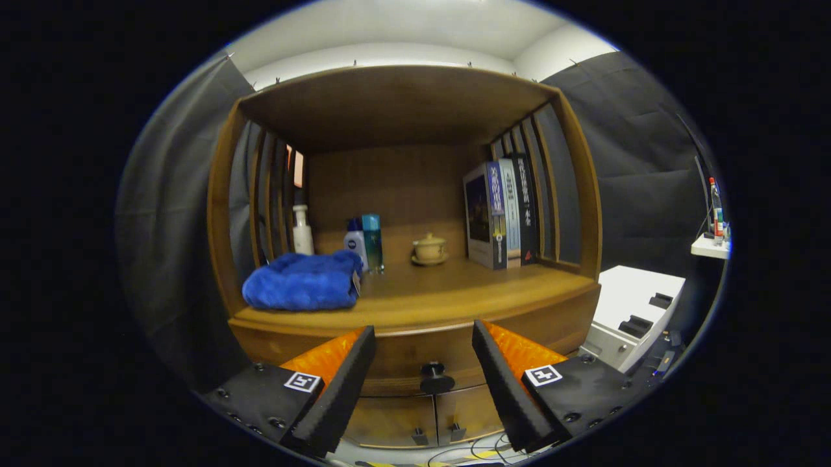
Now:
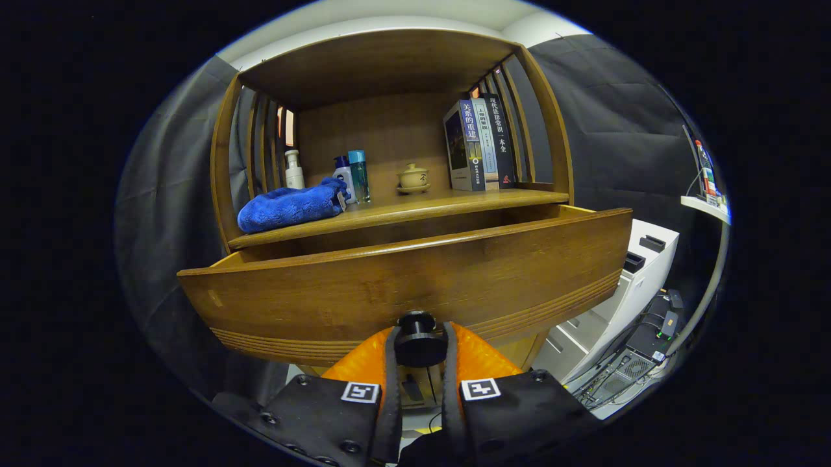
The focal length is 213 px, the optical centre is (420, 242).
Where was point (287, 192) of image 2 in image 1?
[296, 262]
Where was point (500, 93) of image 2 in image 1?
[528, 150]
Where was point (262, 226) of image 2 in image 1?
[271, 307]
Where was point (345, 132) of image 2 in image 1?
[357, 185]
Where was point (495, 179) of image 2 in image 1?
[517, 256]
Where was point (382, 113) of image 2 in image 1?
[398, 168]
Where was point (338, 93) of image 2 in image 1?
[352, 140]
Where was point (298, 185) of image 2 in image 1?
[307, 249]
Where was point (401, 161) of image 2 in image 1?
[417, 225]
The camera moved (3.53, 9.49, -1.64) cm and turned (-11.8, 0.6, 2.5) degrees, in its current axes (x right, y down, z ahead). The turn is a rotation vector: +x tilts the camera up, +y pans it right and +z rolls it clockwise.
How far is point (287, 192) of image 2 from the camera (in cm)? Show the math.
Same point in image 1: (296, 262)
Lens distortion: too large to triangulate
Depth ≈ 37.3 cm
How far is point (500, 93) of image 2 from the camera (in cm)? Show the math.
Same point in image 1: (528, 150)
Lens distortion: too large to triangulate
Depth ≈ 35.4 cm
